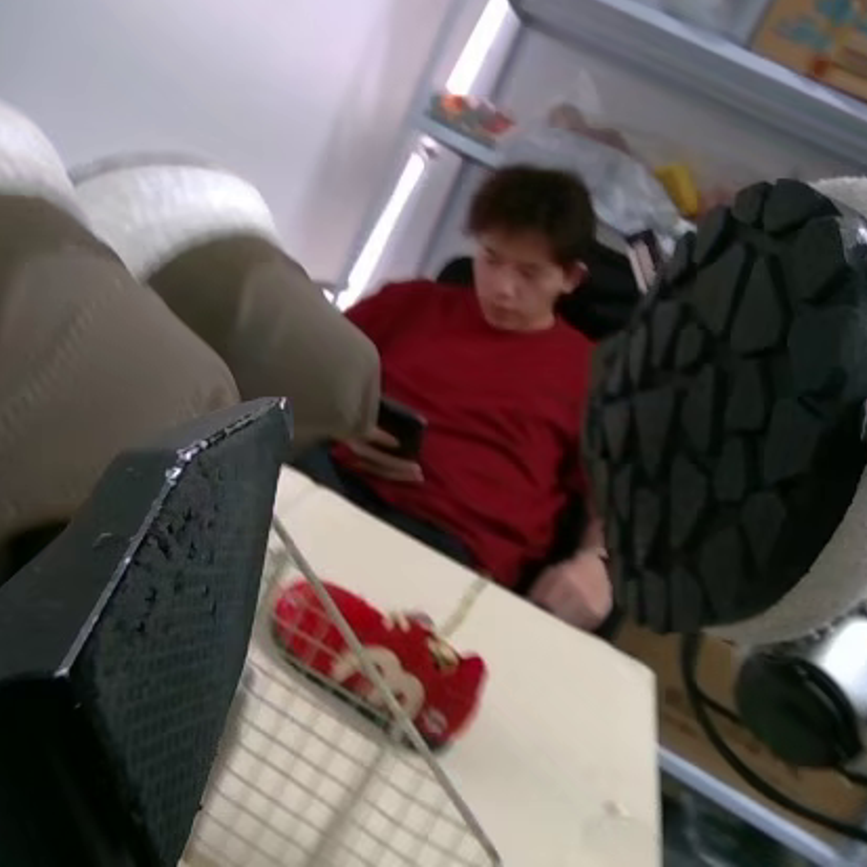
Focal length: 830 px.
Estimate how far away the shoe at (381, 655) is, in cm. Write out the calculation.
Actual span ~ 15.6 cm
Edges: (277, 596), (476, 709)
Span in the image = sqrt((476 - 277)**2 + (709 - 596)**2) = 229 px
Depth = focal length * actual span / span in the image = 830 * 15.6 / 229 = 56.5 cm
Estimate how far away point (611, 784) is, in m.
0.601
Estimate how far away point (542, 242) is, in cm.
113.3
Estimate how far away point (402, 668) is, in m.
0.521
